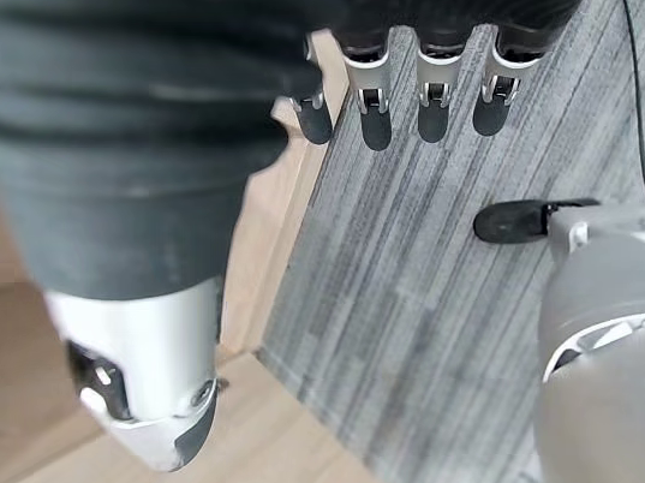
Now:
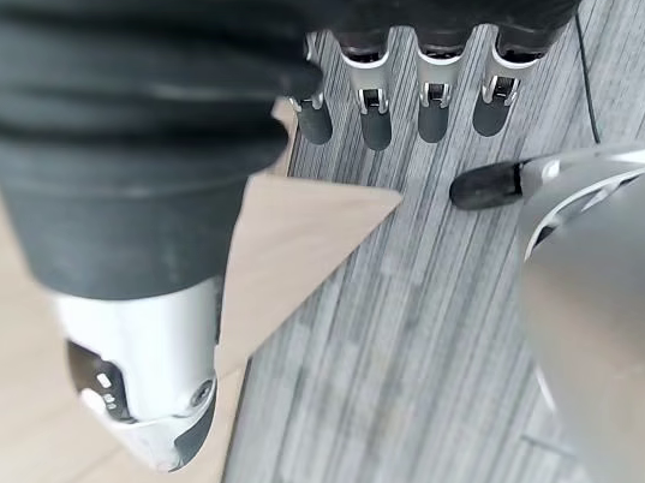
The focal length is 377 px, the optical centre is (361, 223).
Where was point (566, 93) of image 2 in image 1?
[602, 140]
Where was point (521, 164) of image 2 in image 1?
[550, 206]
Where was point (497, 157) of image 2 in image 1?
[526, 194]
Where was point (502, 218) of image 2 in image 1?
[524, 254]
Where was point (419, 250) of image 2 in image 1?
[437, 276]
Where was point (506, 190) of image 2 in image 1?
[531, 229]
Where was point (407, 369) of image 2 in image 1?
[411, 392]
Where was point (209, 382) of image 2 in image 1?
on the gripper
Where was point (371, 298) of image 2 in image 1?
[384, 317]
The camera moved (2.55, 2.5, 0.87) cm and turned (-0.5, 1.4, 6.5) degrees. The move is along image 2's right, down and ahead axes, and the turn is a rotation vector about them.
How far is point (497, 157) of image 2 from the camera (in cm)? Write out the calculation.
In image 1: (526, 194)
Lens distortion: small
With the camera's turn undone = (526, 194) rotated by (0.5, -1.4, -6.5) degrees = (511, 173)
Parallax in y = 173 - 157 = 16 px
Pixels from centre = 173 - 223 = -50 px
Depth = (focal length × move down - pixels from centre × move ahead) / parallax = (377 × 2.5 - (-50) × 0.87) / 16 = (942.5 - (-43.5)) / 16 = 986 / 16 = 61.6 cm
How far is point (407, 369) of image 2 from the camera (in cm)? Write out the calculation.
In image 1: (411, 392)
Lens distortion: small
With the camera's turn undone = (411, 392) rotated by (0.5, -1.4, -6.5) degrees = (420, 381)
Parallax in x = 420 - 407 = 13 px
Pixels from centre = 420 - 361 = 59 px
Depth = (focal length × move right - pixels from centre × move ahead) / parallax = (377 × 2.55 - 59 × 0.87) / 13 = (961.35 - 51.33) / 13 = 910.02 / 13 = 70.0 cm
